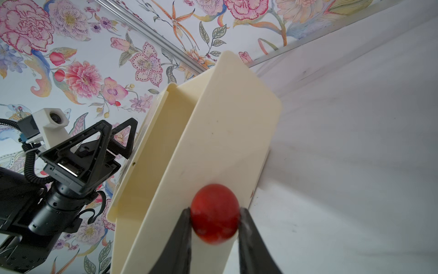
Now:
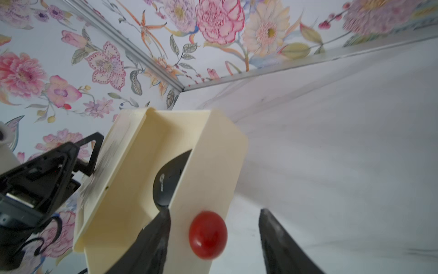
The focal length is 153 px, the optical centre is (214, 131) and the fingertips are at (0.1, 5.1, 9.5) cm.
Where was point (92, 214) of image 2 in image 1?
[122, 187]
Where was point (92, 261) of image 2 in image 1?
[120, 231]
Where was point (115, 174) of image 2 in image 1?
[142, 152]
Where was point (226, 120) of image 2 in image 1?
[244, 68]
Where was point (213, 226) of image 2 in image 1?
[221, 201]
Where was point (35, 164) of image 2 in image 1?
[78, 139]
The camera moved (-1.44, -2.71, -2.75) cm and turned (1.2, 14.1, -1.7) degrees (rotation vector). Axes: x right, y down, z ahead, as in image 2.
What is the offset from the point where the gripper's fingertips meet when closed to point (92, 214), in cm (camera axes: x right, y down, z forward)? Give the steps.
Same point in image 1: (122, 187)
Lens distortion: small
Corrected for the turn = (122, 187) rotated by (-1.2, -14.1, 1.7) degrees = (57, 199)
Parallax in x = 57 − 92 = -35 px
Pixels from centre = 57 − 214 = -157 px
Depth = (focal length × move right − pixels from centre × move ahead) ÷ parallax = (153 × (-1.44) − (-157) × (-2.75)) ÷ (-35) = (-220.32 − 431.75) ÷ (-35) = -652.07 ÷ (-35) = 18.6 cm
Right of the camera ≈ -14.7 cm
Down from the camera ≈ 9.4 cm
Offset = (right, down, depth) − fingertips = (-14.7, 9.4, 18.6) − (0.1, 5.1, 9.5) = (-14.8, 4.3, 9.1) cm
Between the fingers? no
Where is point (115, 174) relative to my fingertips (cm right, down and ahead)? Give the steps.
Same point in image 1: (142, 152)
Lens distortion: small
Corrected for the turn = (142, 152) rotated by (-1.2, -14.1, 1.7) degrees = (88, 156)
Parallax in x = 88 − 115 = -27 px
Pixels from centre = 88 − 214 = -126 px
Depth = (focal length × move right − pixels from centre × move ahead) ÷ parallax = (153 × (-1.44) − (-126) × (-2.75)) ÷ (-27) = (-220.32 − 346.5) ÷ (-27) = -566.82 ÷ (-27) = 21.0 cm
Right of the camera ≈ -13.6 cm
Down from the camera ≈ 5.5 cm
Offset = (right, down, depth) − fingertips = (-13.6, 5.5, 21.0) − (0.1, 5.1, 9.5) = (-13.7, 0.4, 11.5) cm
Between the fingers? no
